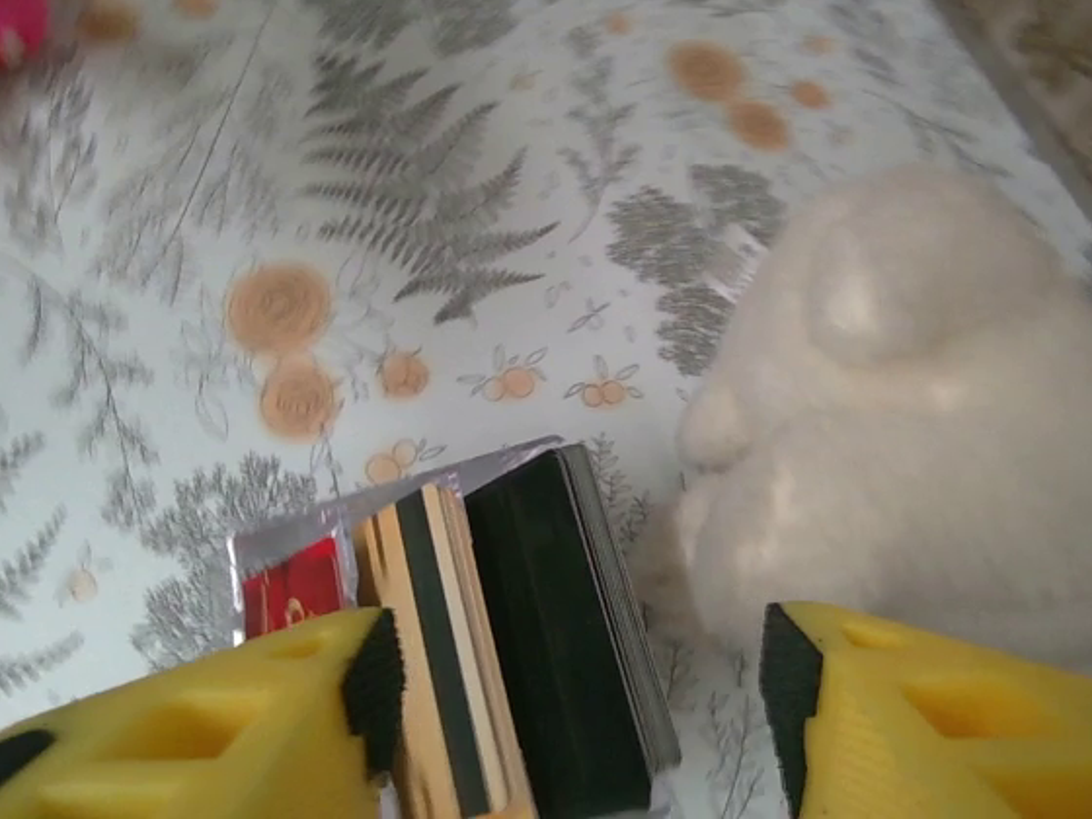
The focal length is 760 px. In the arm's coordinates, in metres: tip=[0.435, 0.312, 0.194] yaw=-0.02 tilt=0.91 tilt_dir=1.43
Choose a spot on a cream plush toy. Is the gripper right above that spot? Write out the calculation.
Cream plush toy: at (921, 451)
Going straight down, the gripper lands at: (511, 690)
Gap right in the picture ~ 0.091 m
Gap up in the picture ~ 0.048 m
Picture right, in the arm's axes = (cos(yaw), sin(yaw)) = (cos(-0.02), sin(-0.02)) = (1.000, -0.020)
Picture up, in the arm's axes = (-sin(yaw), cos(yaw)) = (0.020, 1.000)
Move = gap right * picture right + gap up * picture up = 0.091 * (1.000, -0.020) + 0.048 * (0.020, 1.000) = (0.092, 0.046) m
Target = tip + move = (0.435, 0.312) + (0.092, 0.046) = (0.527, 0.358) m
Distance to move = sqrt(0.092**2 + 0.046**2) = 0.103 m
Lined up (within 0.02 m)? 0.103 >= 0.02, so no
